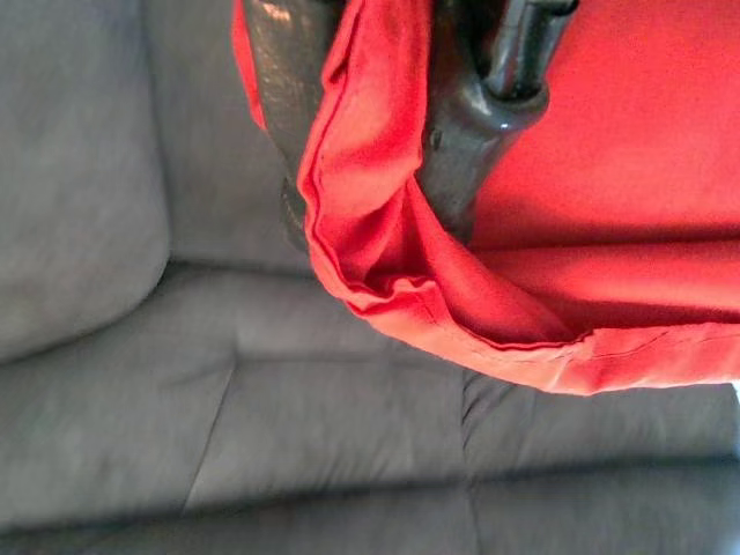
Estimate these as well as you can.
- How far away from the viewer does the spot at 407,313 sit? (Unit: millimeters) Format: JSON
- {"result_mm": 70}
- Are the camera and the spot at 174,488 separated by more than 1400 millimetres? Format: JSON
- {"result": false}
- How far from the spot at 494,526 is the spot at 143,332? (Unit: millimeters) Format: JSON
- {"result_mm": 613}
